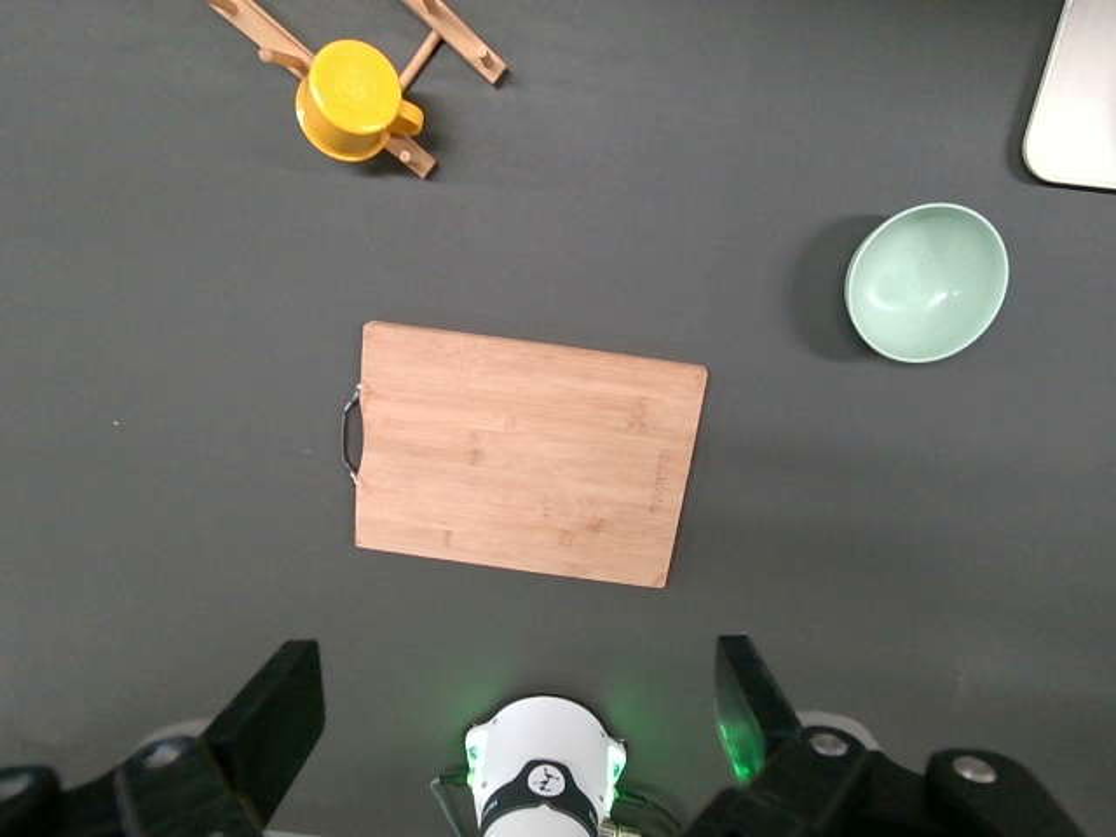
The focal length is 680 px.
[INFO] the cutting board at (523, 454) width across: 328mm
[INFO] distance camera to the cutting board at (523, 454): 673mm
